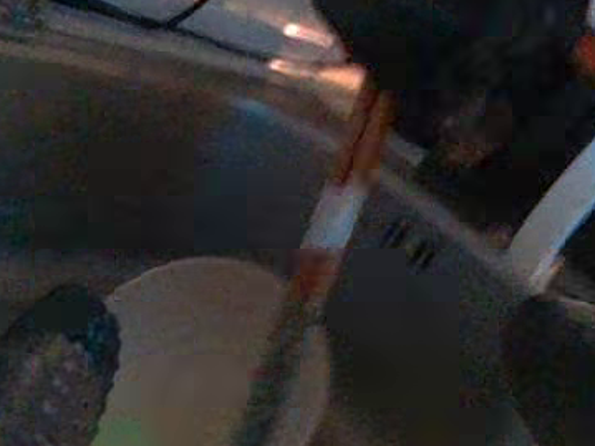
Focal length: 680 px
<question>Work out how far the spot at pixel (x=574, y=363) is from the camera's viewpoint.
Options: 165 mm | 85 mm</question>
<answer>85 mm</answer>
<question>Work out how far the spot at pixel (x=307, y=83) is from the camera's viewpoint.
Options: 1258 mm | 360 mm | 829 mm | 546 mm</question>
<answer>546 mm</answer>
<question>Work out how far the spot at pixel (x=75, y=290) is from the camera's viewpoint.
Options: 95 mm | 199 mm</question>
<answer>95 mm</answer>
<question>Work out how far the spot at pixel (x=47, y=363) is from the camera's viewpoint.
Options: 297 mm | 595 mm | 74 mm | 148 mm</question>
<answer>74 mm</answer>
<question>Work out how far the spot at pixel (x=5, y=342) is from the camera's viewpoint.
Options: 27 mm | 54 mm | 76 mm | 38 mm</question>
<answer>76 mm</answer>
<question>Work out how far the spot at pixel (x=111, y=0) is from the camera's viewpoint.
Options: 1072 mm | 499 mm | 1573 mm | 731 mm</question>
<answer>499 mm</answer>
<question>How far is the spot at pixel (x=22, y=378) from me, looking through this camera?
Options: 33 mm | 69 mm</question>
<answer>69 mm</answer>
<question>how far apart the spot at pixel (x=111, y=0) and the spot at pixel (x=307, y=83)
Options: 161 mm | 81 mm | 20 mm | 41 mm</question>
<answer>161 mm</answer>
